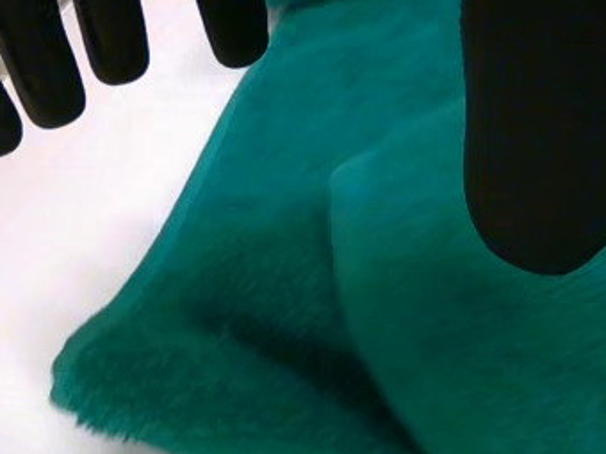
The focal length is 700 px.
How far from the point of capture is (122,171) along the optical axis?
1.135 ft

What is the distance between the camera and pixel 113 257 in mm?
306

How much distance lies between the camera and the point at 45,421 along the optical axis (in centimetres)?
26.3

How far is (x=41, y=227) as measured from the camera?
1.162 ft

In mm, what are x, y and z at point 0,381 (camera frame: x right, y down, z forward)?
(-131, 68, 290)

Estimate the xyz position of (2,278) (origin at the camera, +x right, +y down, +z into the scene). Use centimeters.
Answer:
(-15.3, 2.7, 34.1)

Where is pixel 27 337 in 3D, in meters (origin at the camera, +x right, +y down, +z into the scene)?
(-0.123, 0.050, 0.301)

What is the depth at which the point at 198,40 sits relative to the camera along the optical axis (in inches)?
15.41

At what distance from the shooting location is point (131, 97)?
390 mm

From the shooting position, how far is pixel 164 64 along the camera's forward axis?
0.391 metres

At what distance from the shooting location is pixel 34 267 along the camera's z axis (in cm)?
33.4

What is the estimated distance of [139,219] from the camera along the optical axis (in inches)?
12.35
